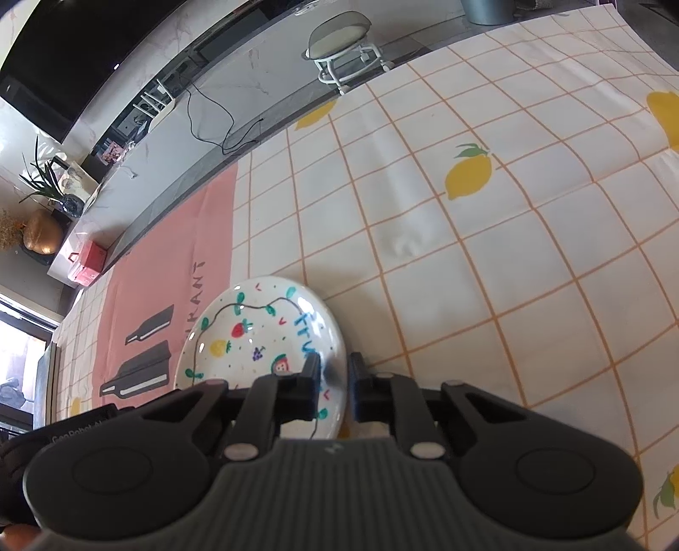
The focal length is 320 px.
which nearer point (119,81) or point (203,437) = Point (203,437).
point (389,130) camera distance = 23.9 centimetres.
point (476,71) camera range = 22.1 centimetres.
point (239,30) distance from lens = 113.0 centimetres.
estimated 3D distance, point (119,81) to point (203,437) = 189.2 centimetres.
